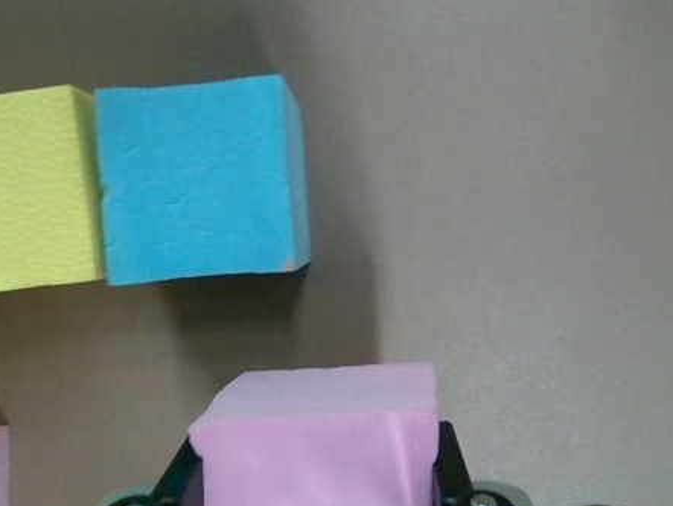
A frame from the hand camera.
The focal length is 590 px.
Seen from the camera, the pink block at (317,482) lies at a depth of 134 millimetres.
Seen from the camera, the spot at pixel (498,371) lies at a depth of 241 millimetres.
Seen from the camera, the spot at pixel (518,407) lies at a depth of 241 millimetres.
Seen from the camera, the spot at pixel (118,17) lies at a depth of 238 millimetres.
